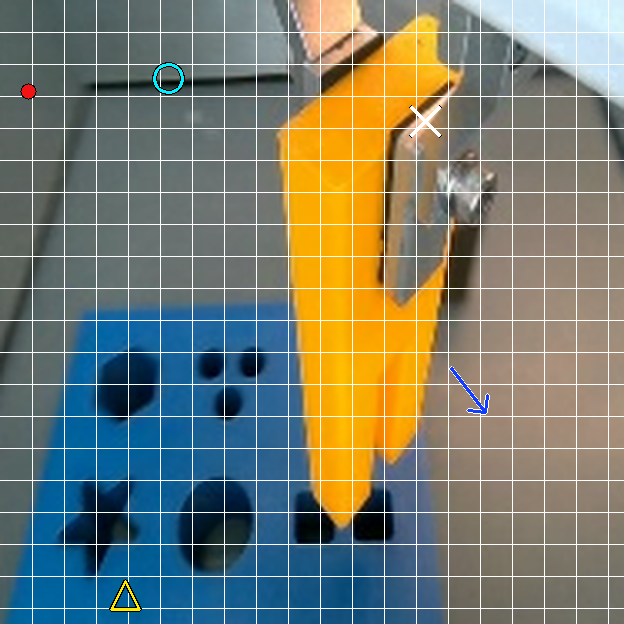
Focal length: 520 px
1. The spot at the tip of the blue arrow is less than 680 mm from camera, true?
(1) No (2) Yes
2
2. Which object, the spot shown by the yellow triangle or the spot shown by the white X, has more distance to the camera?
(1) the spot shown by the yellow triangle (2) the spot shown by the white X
1
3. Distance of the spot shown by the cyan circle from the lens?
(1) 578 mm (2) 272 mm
1
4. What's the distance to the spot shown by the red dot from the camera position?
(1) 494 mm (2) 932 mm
1
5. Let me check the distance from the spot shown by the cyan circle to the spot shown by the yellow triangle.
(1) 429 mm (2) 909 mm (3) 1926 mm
1
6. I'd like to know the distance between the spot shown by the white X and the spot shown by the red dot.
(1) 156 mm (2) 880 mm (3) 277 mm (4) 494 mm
4
